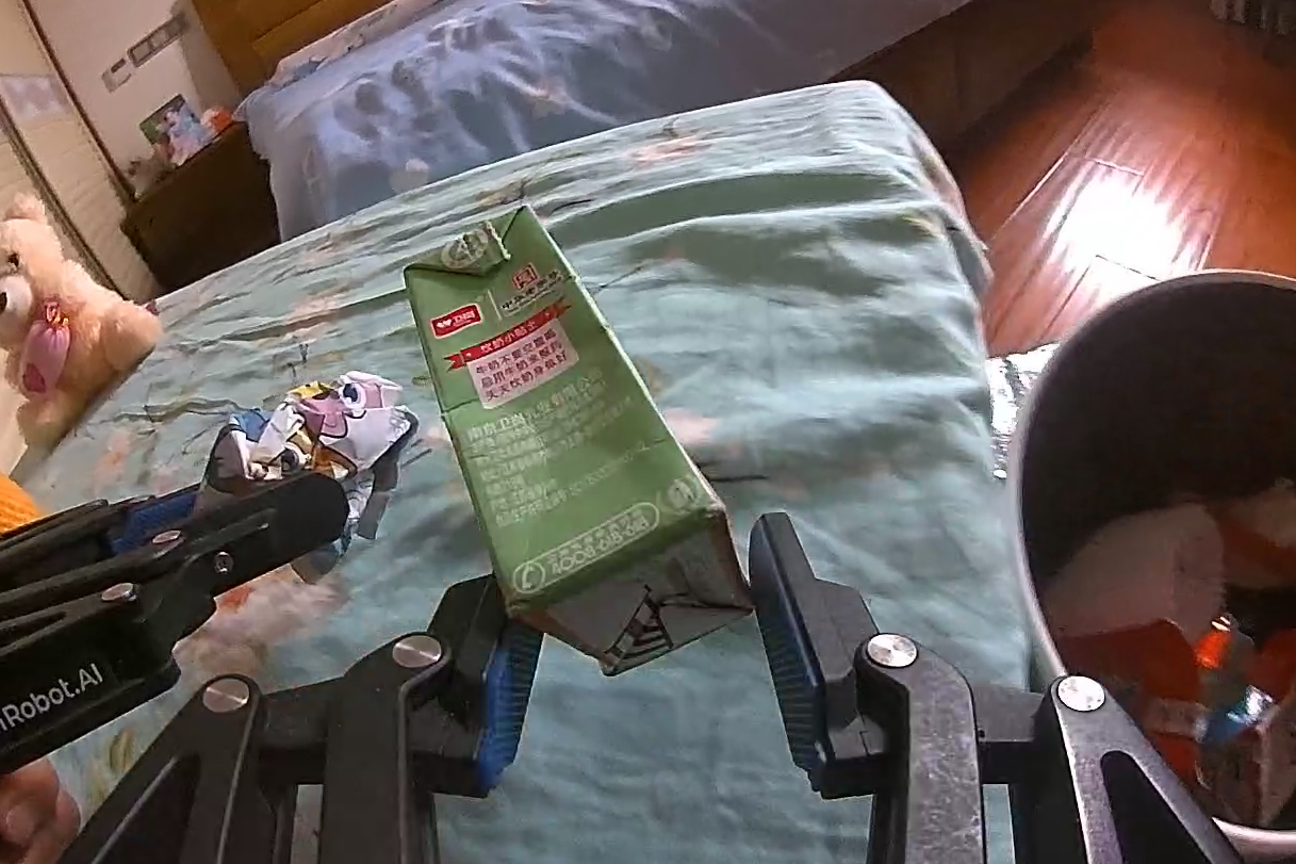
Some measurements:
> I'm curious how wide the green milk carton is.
approximately 3.1 cm
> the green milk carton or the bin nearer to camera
the green milk carton
